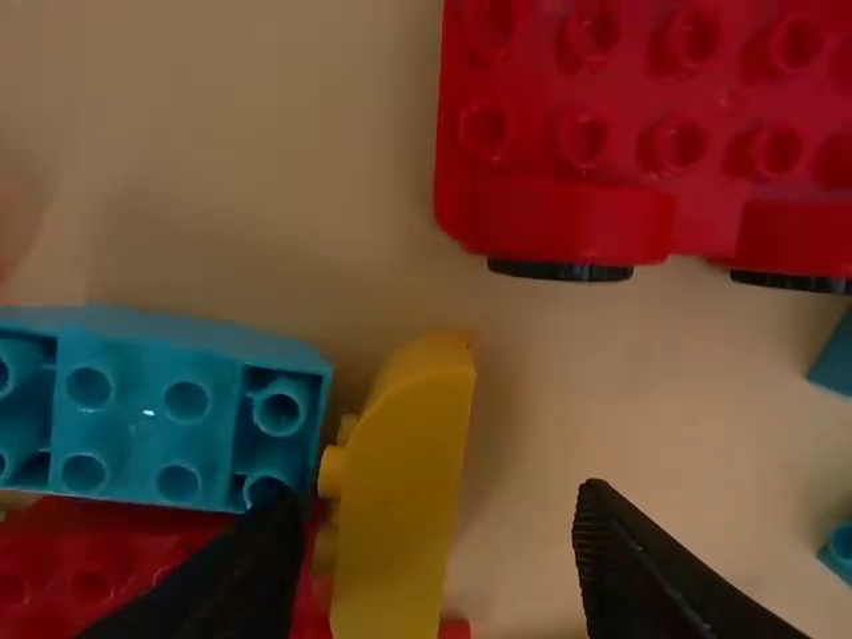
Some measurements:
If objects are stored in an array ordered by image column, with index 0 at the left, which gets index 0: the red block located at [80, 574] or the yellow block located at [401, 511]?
The red block

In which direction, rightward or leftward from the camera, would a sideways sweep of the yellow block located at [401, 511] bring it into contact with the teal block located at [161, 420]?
Leftward

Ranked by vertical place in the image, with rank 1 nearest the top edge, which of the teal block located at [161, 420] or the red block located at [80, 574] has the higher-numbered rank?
The red block

